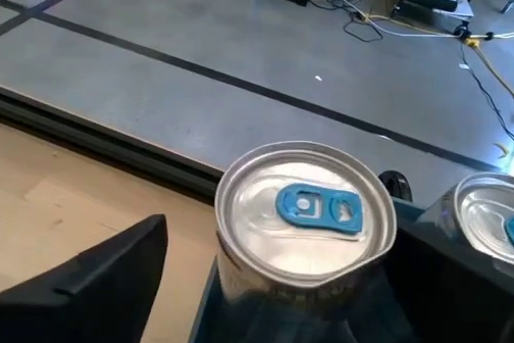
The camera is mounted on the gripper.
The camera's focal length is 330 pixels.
Prompt: How far is it from the fingertips to the silver-topped can at column 305, row 214?
(A) 69 mm (B) 18 mm (C) 36 mm
Response: (B)

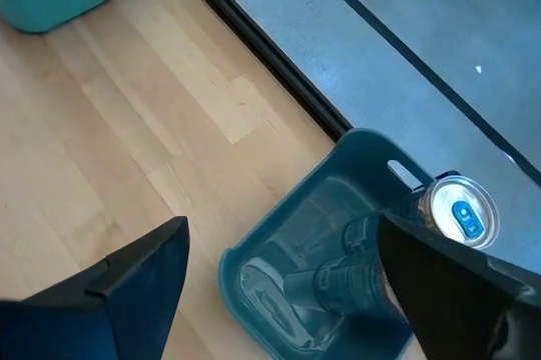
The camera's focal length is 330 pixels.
Prompt: How far is it from the fingertips to the grey bin at column 317, row 261?
(A) 121 mm (B) 233 mm (C) 448 mm
Response: (B)

